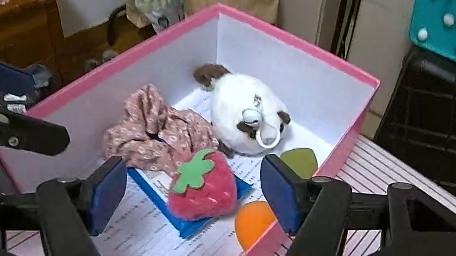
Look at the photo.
1. At a 120 mm opening, is the plush strawberry at pixel (x=204, y=183) narrow enough for the gripper fingers? Yes or no?
yes
2. Depth from the camera, the plush strawberry at pixel (x=204, y=183) as reference: is the brown paper bag at pixel (x=256, y=0) closer or farther?
farther
3. To reach the brown paper bag at pixel (x=256, y=0), which vertical direction in the picture must the plush strawberry at pixel (x=204, y=183) travel?
up
